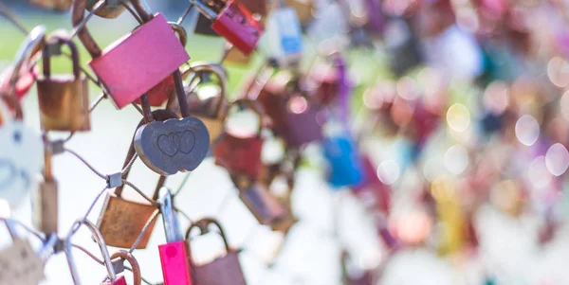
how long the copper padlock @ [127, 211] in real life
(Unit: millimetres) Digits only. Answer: 82
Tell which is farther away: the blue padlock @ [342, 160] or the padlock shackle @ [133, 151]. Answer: blue padlock
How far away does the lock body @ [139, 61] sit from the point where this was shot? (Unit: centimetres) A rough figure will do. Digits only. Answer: 54
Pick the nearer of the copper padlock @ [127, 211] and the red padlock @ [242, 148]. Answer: copper padlock
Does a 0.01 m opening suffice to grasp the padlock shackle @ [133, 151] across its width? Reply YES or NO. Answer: NO
